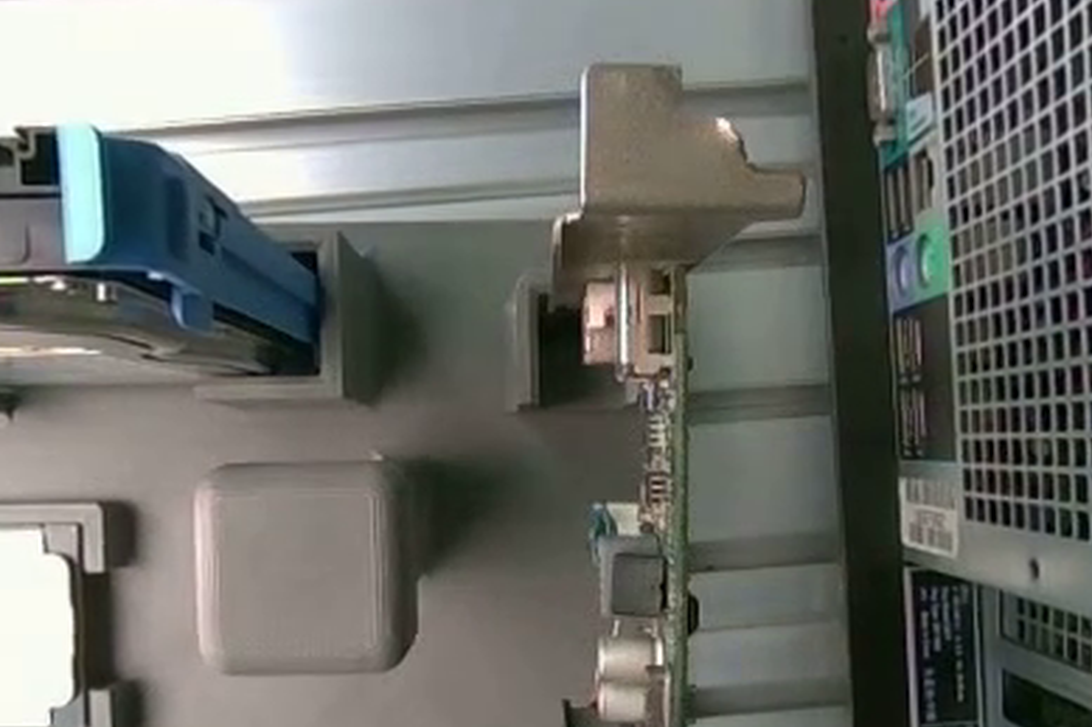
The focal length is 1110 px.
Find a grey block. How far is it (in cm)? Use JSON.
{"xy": [301, 543], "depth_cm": 14.9}
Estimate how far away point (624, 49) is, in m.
0.288
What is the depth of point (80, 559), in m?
0.276
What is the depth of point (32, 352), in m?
0.191
